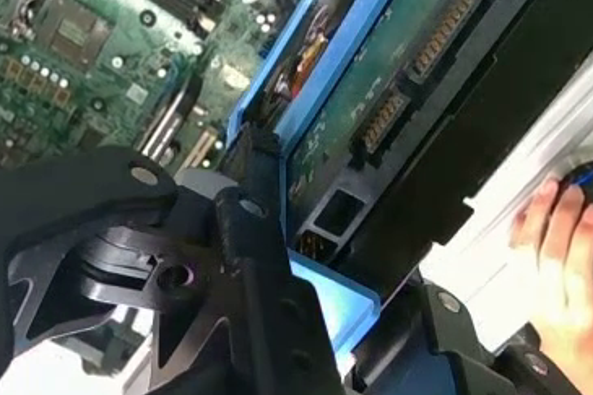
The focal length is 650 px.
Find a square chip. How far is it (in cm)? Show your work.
Location: (72, 31)
Edge pixels: (43, 15), (101, 47)
Size in the image = sqrt((101 - 43)^2 + (47 - 15)^2) = 66 px
True size: about 4.4 cm
Depth = focal length * true size / size in the image = 650 * 4.4 / 66 = 43.3 cm
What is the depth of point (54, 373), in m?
0.63
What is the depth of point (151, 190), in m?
0.11
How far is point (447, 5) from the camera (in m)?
0.11
